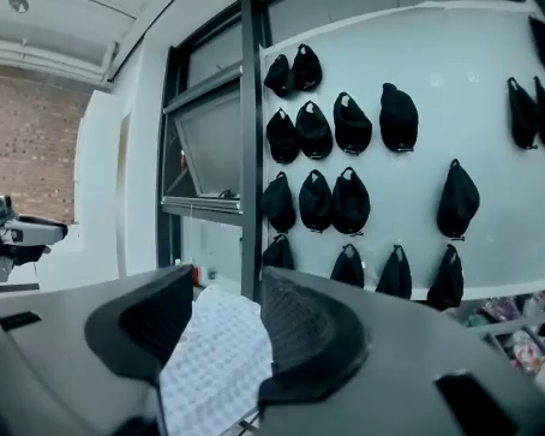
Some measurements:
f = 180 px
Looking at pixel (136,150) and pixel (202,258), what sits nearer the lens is pixel (136,150).
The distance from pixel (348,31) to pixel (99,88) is 277.3 centimeters.
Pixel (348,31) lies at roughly 60.4 centimeters from the camera.
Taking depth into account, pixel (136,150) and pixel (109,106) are 40.8 centimeters apart.
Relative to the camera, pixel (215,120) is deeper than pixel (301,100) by 35.7 centimeters.
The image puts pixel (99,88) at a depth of 124.0 centimeters.
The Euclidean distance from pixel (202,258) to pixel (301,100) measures 135.1 centimeters.
